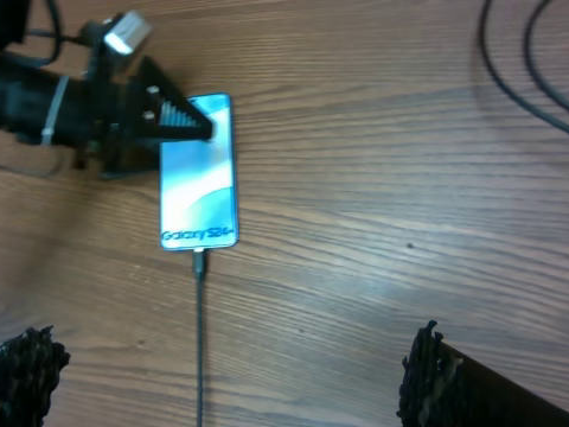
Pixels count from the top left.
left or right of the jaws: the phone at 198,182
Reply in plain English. Relative to the gripper, the phone at 198,182 is on the left.
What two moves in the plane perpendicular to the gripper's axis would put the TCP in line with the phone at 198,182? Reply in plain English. The in-plane displacement from the gripper axis to the phone at 198,182 amounts to 1.6 in left and 2.5 in down.
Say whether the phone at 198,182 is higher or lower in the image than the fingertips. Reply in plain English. In the image, the phone at 198,182 appears higher than the fingertips.
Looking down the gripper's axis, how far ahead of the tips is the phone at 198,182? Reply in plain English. Along where the gripper points, the separation between its tips and the phone at 198,182 is 11.5 in.
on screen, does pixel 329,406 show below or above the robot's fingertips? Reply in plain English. Pixel 329,406 appears below the robot's fingertips in the photo.
